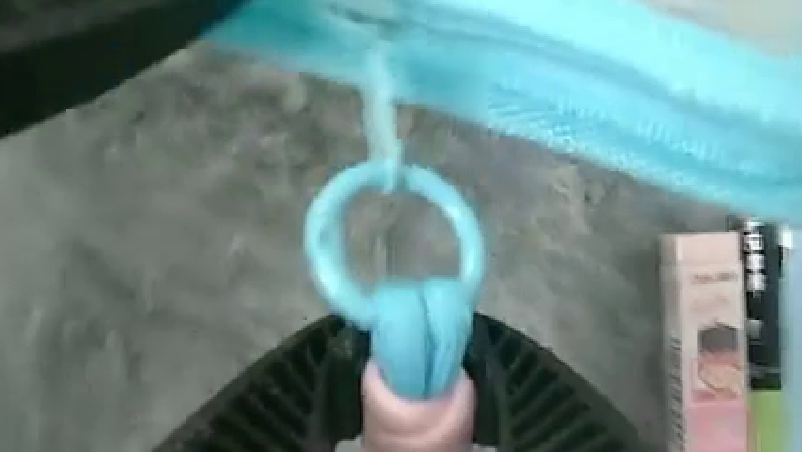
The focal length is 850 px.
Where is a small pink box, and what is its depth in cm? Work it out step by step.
Position in the image: (703, 264)
Opposite edges: (665, 357), (746, 355)
Apparent span = √((746 − 665)² + (357 − 355)²) = 81 px
True span ≈ 1.9 cm
Depth = focal length × true span / apparent span = 850 × 1.9 / 81 = 19.9 cm
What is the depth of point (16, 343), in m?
0.206
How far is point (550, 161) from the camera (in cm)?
21.4
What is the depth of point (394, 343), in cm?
11.8
